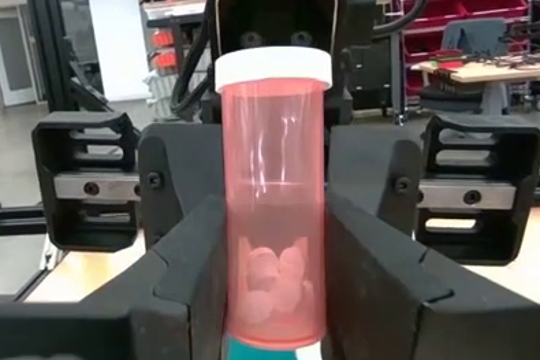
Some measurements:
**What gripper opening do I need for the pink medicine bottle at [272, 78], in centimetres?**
Roughly 2.1 cm.

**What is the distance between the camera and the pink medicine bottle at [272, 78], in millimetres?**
I'd estimate 94 mm.

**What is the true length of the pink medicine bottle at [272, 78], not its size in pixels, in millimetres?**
It comes to about 63 mm.

